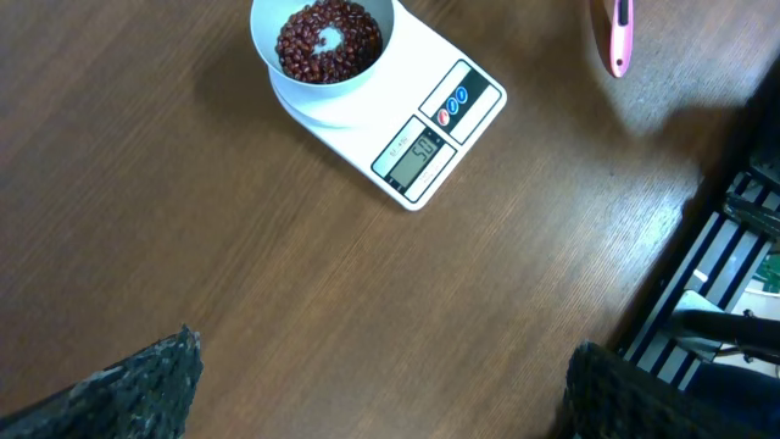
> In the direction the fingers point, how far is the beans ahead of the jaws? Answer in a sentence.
The fingertips would come level with the beans after a forward move of 332 mm.
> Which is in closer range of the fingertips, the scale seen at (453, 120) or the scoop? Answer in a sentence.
The hand is nearer to either the scale or the scoop, and that one is the scale.
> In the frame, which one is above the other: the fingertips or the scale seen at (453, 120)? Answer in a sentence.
In the frame, the scale seen at (453, 120) is above the fingertips.
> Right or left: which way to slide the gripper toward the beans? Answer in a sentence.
Compared with the jaws, the beans are off to the left.
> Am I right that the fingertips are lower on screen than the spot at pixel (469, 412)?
No.
